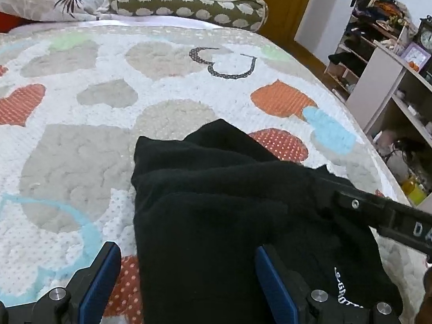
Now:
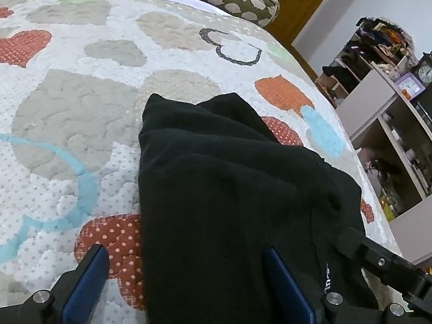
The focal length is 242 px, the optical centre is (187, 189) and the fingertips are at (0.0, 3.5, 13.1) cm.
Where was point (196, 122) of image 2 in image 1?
[179, 159]
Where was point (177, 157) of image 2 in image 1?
[160, 201]
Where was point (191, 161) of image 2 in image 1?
[170, 202]
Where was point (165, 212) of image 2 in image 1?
[153, 255]
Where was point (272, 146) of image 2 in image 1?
[257, 168]
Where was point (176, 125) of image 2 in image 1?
[161, 165]
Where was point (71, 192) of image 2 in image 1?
[77, 242]
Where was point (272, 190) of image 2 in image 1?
[259, 212]
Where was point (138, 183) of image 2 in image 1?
[134, 226]
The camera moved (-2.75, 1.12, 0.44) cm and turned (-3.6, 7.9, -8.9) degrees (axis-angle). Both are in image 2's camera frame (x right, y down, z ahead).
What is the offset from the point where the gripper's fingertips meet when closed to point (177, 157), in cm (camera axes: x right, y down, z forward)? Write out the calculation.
Match in image 1: (160, 201)
Lens distortion: small
Corrected for the turn = (160, 201) rotated by (3.6, -7.9, 8.9) degrees = (125, 179)
Parallax in x = 125 - 177 = -52 px
Pixels from centre = 125 - 187 = -62 px
Depth = (focal length · move right - pixels from centre · move ahead) / parallax = (242 · (-2.75) - (-62) · 0.44) / (-52) = (-665.5 - (-27.28)) / (-52) = -638.22 / (-52) = 12.3 cm
Right of the camera = (x - centre x) · depth / focal length = (177 - 187) · 12.3 / 242 = -0.5 cm
Down from the camera = (y - centre y) · depth / focal length = (157 - 189) · 12.3 / 242 = -1.6 cm
From the fingertips = (right, down, depth) - fingertips = (-0.5, -1.6, 12.3) - (0.0, 3.5, 13.1) = (-0.5, -5.1, -0.8) cm
If I closed now, would that point be between the fingertips? no
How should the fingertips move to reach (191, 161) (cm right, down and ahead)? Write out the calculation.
Match in image 1: (170, 202)
Lens distortion: small
Corrected for the turn = (170, 202) rotated by (3.6, -7.9, 8.9) degrees = (135, 181)
Parallax in x = 135 - 191 = -56 px
Pixels from centre = 135 - 187 = -52 px
Depth = (focal length · move right - pixels from centre · move ahead) / parallax = (242 · (-2.75) - (-52) · 0.44) / (-56) = (-665.5 - (-22.88)) / (-56) = -642.62 / (-56) = 11.5 cm
Right of the camera = (x - centre x) · depth / focal length = (191 - 187) · 11.5 / 242 = 0.2 cm
Down from the camera = (y - centre y) · depth / focal length = (161 - 189) · 11.5 / 242 = -1.3 cm
From the fingertips = (right, down, depth) - fingertips = (0.2, -1.3, 11.5) - (0.0, 3.5, 13.1) = (0.2, -4.8, -1.6) cm
If I closed now, would that point be between the fingertips? no
